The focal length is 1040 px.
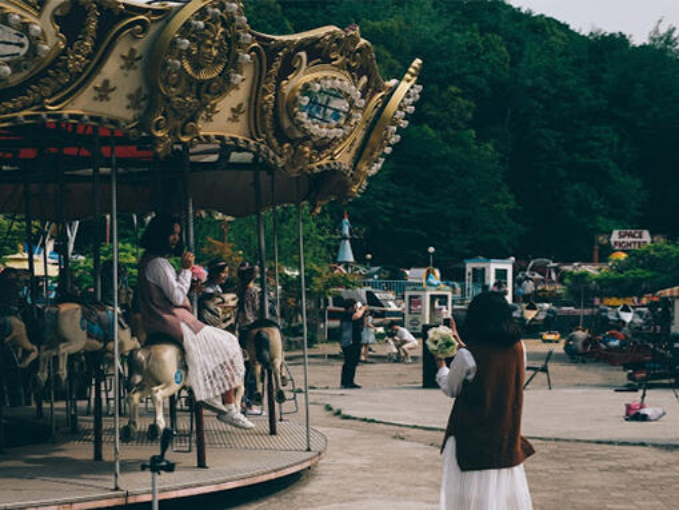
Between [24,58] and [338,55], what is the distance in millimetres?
3608

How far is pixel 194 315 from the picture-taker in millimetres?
10776

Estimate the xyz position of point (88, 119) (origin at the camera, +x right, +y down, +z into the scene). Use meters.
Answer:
(-2.24, -1.21, 9.29)

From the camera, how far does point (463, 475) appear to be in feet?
23.0

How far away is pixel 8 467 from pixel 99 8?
450 centimetres

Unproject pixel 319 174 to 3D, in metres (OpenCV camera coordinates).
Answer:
(-0.27, -1.09, 14.04)

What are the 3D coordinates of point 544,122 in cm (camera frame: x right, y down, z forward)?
(1429, -924, 7249)

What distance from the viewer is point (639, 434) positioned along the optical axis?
1488cm

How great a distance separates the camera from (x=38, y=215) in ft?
57.9

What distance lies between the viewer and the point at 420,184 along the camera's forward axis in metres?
65.1

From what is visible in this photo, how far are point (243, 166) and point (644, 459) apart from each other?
625 centimetres

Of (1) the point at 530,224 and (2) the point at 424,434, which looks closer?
(2) the point at 424,434

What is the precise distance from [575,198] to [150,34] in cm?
6305

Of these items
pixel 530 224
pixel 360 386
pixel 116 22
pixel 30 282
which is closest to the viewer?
pixel 116 22

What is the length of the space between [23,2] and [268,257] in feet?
90.9

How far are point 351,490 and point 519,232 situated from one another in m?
58.9

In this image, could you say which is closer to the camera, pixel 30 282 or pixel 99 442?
pixel 99 442

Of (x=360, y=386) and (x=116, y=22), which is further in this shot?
(x=360, y=386)

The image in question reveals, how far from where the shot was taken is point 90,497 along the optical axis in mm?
8648

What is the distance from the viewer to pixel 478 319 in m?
6.94

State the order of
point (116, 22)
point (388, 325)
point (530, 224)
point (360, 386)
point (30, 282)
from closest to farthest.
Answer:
1. point (116, 22)
2. point (30, 282)
3. point (360, 386)
4. point (388, 325)
5. point (530, 224)

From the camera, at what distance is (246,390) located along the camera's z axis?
615 inches

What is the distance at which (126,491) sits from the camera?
29.1 feet
